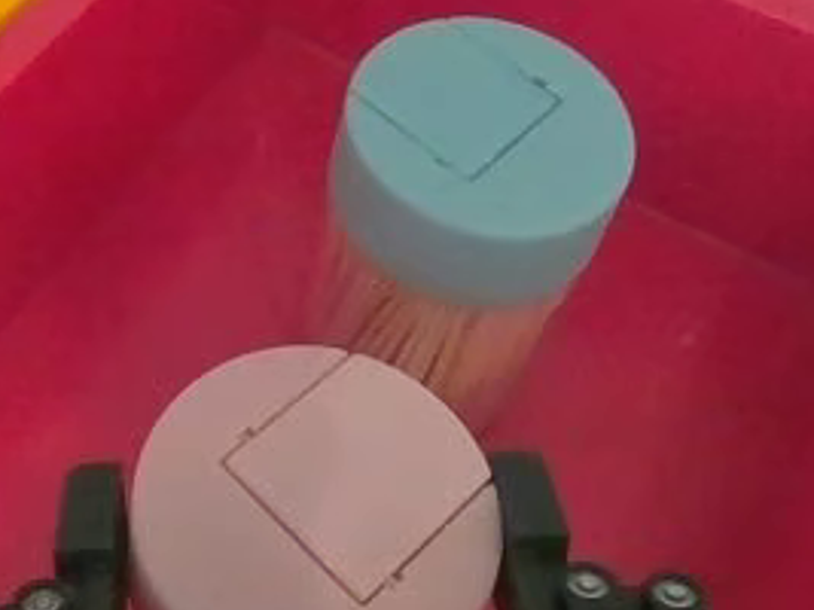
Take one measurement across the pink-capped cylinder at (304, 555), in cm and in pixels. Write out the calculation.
True size ~ 4.7 cm
Opposite edges: (132, 555), (498, 555)
Size in pixels = 498 - 132 = 366 px
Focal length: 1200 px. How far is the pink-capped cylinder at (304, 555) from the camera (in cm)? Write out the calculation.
Depth = focal length * true size / size in pixels = 1200 * 4.7 / 366 = 15.4 cm
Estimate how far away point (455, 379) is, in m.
0.222
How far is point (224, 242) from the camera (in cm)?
28.1
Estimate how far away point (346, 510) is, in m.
0.155
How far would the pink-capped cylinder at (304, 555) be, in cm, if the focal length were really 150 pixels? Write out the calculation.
Depth = focal length * true size / size in pixels = 150 * 4.7 / 366 = 1.9 cm
